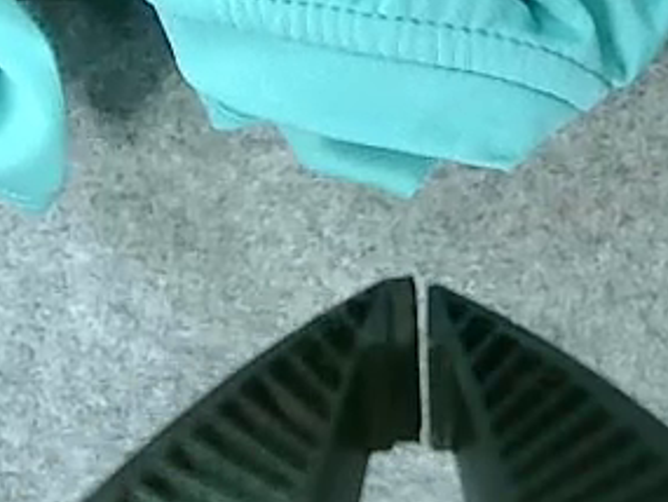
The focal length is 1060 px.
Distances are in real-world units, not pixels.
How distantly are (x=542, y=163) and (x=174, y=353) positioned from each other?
11.4 cm

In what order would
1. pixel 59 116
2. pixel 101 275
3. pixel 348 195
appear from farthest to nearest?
pixel 101 275 → pixel 348 195 → pixel 59 116

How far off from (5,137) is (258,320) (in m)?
0.082

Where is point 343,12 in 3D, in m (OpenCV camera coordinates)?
(0.001, -0.044, 0.192)

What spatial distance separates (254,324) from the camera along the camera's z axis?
285 mm

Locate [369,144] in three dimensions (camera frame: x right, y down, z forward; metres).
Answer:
(0.007, -0.021, 0.214)

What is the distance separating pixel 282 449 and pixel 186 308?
19.0 centimetres

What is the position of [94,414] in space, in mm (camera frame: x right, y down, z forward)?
(-65, 44, 310)

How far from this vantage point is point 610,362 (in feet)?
0.838

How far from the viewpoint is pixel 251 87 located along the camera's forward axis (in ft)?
0.677

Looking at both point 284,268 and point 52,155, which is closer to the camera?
point 52,155

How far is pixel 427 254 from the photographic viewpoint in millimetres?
263

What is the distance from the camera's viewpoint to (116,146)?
28.3cm

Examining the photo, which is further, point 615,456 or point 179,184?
point 179,184

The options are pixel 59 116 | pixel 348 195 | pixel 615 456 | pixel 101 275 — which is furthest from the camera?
pixel 101 275

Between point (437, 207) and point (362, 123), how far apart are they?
0.060 metres

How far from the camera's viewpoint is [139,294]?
0.294 metres

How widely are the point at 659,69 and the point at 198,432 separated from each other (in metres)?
0.160

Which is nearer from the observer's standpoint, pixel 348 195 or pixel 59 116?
pixel 59 116

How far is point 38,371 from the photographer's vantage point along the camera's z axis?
1.024 ft

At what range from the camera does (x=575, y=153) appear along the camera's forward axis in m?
0.242

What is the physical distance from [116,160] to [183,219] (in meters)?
0.023

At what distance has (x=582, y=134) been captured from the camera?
0.240m
